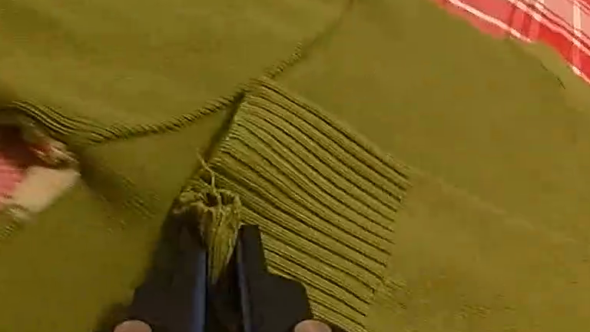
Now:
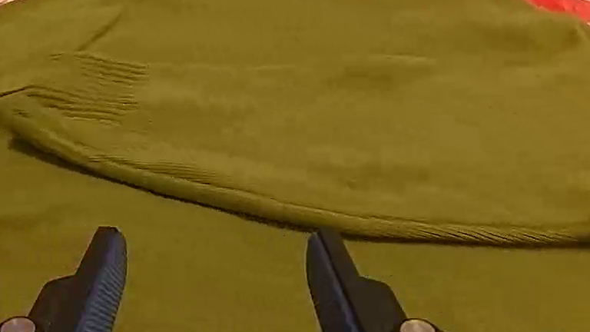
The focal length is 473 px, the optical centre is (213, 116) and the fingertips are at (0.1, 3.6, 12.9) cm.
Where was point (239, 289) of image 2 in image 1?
out of view
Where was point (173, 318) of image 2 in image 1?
out of view
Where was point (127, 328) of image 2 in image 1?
out of view
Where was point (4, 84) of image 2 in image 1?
[115, 95]
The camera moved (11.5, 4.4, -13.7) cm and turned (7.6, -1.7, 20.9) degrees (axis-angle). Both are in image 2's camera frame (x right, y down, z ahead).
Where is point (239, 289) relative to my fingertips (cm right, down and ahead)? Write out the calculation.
Same point in image 1: out of view, so can't triangulate
Depth ≈ 17.9 cm
Right of the camera ≈ 1.0 cm
Down from the camera ≈ 6.9 cm
Offset = (right, down, depth) − fingertips = (1.0, 6.9, 17.9) − (0.1, 3.6, 12.9) = (0.9, 3.3, 5.0) cm
Between the fingers? no
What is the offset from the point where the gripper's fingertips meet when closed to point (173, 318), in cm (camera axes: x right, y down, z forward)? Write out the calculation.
Same point in image 1: out of view, so can't triangulate
Depth ≈ 17.0 cm
Right of the camera ≈ -1.6 cm
Down from the camera ≈ 7.8 cm
Offset = (right, down, depth) − fingertips = (-1.6, 7.8, 17.0) − (0.1, 3.6, 12.9) = (-1.7, 4.2, 4.1) cm
Between the fingers? no
